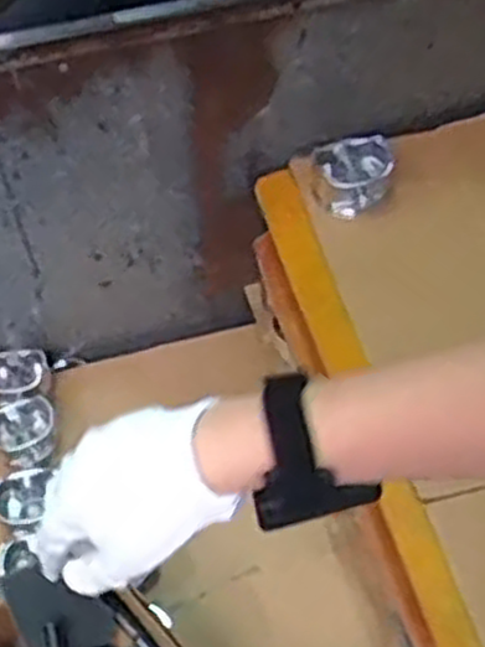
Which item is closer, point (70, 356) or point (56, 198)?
point (56, 198)

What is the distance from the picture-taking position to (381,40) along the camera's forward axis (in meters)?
0.901

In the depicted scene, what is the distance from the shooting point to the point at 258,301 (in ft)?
3.539

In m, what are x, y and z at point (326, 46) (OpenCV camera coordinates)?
(0.077, -0.254, 0.882)

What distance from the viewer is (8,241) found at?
0.943 meters

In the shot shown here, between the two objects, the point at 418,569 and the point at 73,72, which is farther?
the point at 73,72

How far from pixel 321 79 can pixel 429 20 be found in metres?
0.117

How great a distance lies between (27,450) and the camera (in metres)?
0.989

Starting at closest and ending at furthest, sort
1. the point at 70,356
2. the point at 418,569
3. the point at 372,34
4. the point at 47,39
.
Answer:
the point at 418,569 < the point at 47,39 < the point at 372,34 < the point at 70,356

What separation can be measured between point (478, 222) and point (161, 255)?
1.084 feet

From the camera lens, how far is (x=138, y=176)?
36.55 inches

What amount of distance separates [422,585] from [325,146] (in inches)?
17.84

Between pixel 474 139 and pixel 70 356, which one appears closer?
pixel 474 139

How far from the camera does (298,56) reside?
2.869 feet

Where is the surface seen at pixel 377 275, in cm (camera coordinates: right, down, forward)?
(13.6, -4.7, 94.5)

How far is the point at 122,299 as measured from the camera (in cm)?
103.7

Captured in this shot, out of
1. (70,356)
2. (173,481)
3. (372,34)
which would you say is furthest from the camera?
(70,356)

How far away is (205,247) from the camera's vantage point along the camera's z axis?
102.7 cm

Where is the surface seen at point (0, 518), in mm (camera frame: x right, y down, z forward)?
(-246, 198, 922)

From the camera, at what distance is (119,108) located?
867 mm

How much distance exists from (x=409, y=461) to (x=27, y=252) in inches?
24.51

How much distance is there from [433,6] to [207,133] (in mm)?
240

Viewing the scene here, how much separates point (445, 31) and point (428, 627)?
1.884 ft
